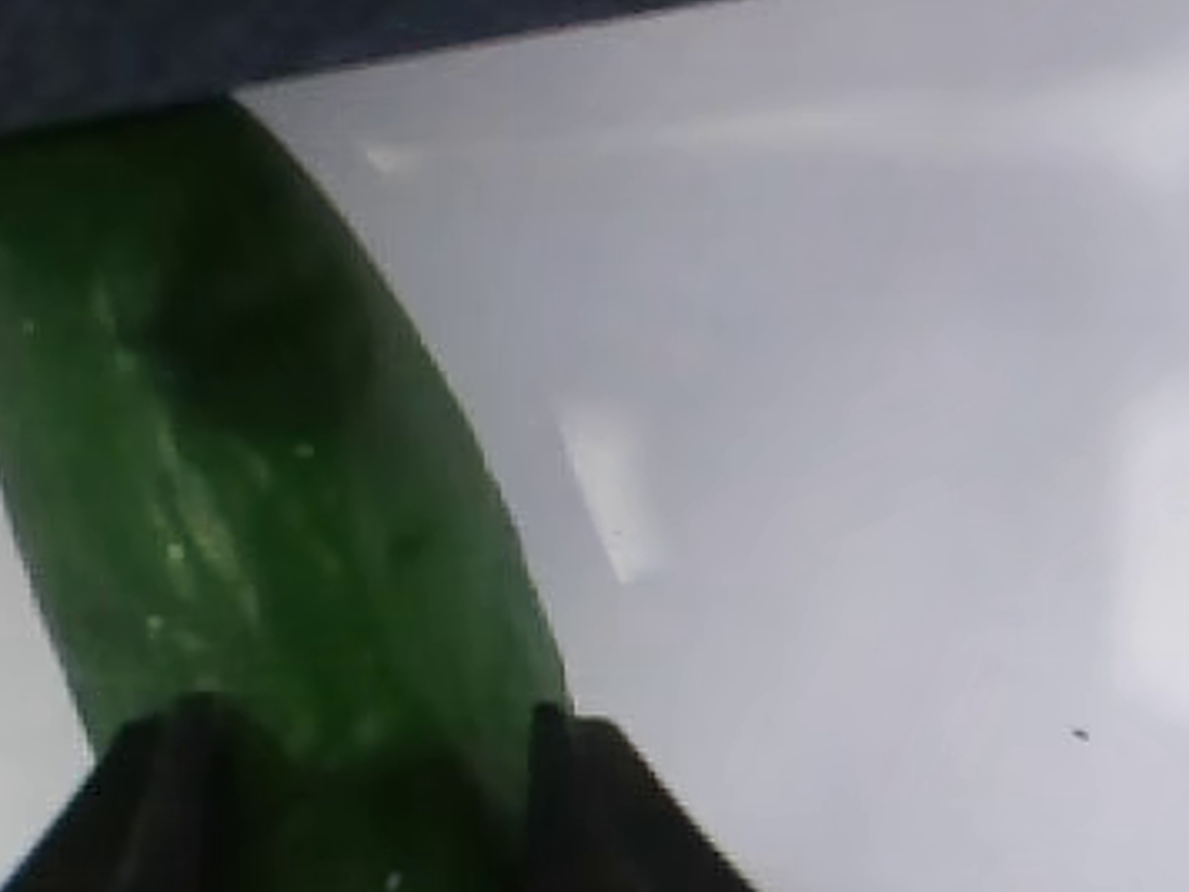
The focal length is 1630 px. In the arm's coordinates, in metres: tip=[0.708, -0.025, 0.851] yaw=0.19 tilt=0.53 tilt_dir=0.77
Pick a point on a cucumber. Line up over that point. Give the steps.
Cucumber: at (258, 516)
Where the gripper would land: (359, 814)
Error right in the image ≈ -0.009 m
Error up in the image ≈ 0.023 m
Image right, in the arm's axes = (cos(yaw), sin(yaw)) = (cos(0.19), sin(0.19)) = (0.982, 0.189)
Image up, in the arm's axes = (-sin(yaw), cos(yaw)) = (-0.189, 0.982)
Move = error right · image right + error up · image up = -0.009 · (0.982, 0.189) + 0.023 · (-0.189, 0.982) = (-0.013, 0.021) m
Target = tip + move = (0.708, -0.025) + (-0.013, 0.021) = (0.695, -0.004) m
Length of the move = √((-0.013)² + 0.021²) = 0.025 m
Already lined up (within 0.02 m)? 0.025 ≥ 0.02, so no
